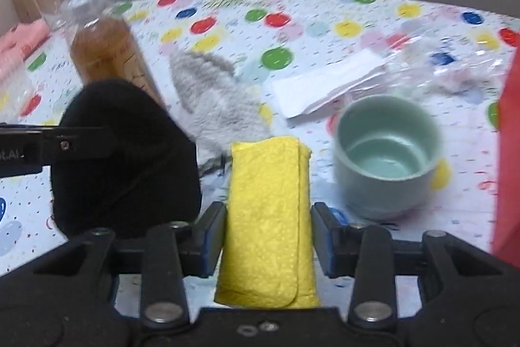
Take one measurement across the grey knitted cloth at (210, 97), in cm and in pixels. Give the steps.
True size ≈ 7.6 cm
Opposite edges: (182, 108), (245, 84)
Size in pixels = sqrt((245 - 182)^2 + (108 - 84)^2) = 67 px
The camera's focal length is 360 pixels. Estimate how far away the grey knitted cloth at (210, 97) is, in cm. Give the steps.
Depth = focal length * true size / size in pixels = 360 * 7.6 / 67 = 40.8 cm
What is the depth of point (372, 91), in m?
0.374
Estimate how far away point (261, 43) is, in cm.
49.8
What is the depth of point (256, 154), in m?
0.155
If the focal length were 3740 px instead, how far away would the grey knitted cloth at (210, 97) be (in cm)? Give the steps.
Depth = focal length * true size / size in pixels = 3740 * 7.6 / 67 = 424.2 cm
